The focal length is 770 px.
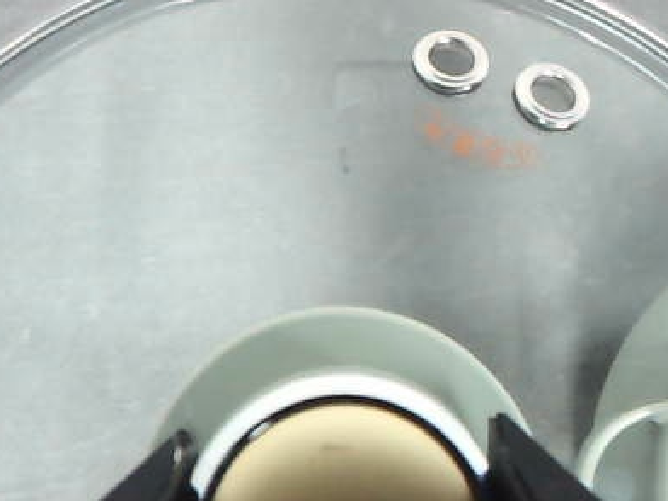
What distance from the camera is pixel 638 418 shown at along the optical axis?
280 millimetres

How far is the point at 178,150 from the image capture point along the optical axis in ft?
1.395

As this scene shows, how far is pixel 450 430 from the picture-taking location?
10.7 centimetres

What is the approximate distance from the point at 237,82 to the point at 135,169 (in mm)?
73

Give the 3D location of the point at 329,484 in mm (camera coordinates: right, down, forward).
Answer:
(-1, 31, 102)

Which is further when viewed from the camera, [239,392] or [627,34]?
[627,34]

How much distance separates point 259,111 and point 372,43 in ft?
0.233

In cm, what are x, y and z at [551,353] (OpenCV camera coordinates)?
(11.6, 5.5, 40.9)

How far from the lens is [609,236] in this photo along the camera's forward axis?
40.9 cm

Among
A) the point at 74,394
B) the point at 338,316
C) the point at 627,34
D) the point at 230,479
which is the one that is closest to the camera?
the point at 230,479

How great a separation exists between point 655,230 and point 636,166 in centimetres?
3.5

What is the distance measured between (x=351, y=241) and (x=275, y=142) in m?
0.069

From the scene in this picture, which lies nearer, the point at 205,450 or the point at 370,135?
the point at 205,450

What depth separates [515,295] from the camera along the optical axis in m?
0.415

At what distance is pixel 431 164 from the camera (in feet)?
1.386

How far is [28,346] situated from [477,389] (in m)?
0.259

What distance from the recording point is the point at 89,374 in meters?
0.408

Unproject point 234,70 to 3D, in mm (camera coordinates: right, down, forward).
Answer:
(-54, -98, 423)

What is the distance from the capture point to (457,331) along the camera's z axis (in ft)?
1.345

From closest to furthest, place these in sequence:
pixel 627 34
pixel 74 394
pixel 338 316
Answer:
pixel 338 316 → pixel 627 34 → pixel 74 394

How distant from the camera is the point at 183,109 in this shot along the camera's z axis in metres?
0.425

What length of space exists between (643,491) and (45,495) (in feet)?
0.937

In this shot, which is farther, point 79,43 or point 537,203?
point 537,203
